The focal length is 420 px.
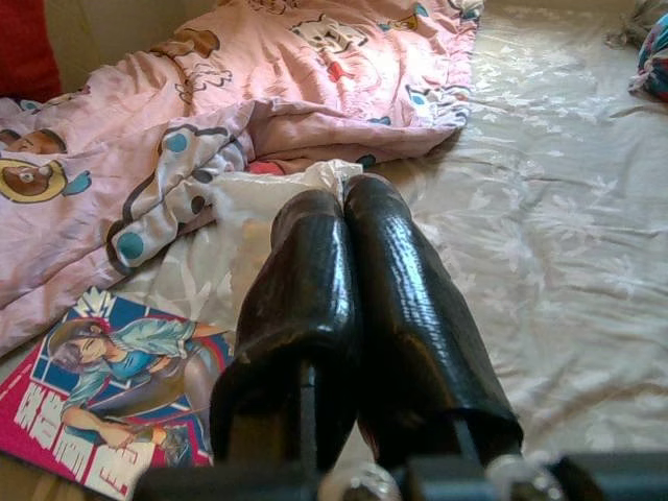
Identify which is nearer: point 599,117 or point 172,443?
point 172,443

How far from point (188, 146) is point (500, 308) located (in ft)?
1.256

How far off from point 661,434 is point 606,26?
1053 millimetres

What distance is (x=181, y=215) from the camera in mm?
460

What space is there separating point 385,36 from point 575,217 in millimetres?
616

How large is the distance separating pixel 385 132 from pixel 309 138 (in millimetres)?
103

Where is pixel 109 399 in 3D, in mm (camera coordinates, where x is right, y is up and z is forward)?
(-176, -118, 331)

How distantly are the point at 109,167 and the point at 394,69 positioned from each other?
550 millimetres

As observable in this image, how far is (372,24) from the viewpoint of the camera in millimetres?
972

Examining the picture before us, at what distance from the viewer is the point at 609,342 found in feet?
1.310

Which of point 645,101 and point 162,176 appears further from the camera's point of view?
point 645,101

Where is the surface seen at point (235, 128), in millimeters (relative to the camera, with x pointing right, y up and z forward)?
(-116, 145, 504)

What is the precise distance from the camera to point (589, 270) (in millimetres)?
468

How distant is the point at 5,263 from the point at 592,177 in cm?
71.9

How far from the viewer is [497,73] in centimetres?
83.8

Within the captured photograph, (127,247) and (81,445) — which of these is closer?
(81,445)

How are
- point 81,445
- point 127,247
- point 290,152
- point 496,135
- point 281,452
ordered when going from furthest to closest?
point 496,135 → point 290,152 → point 127,247 → point 81,445 → point 281,452

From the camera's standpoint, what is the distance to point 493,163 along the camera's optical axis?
0.616m

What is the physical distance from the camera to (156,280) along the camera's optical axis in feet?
1.414

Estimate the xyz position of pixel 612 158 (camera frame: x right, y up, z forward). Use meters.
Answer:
(0.427, 0.139, 0.633)

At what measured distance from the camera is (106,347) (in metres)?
0.364

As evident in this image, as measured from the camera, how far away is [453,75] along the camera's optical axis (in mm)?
791

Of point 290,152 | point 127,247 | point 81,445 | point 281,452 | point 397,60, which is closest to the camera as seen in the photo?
point 281,452
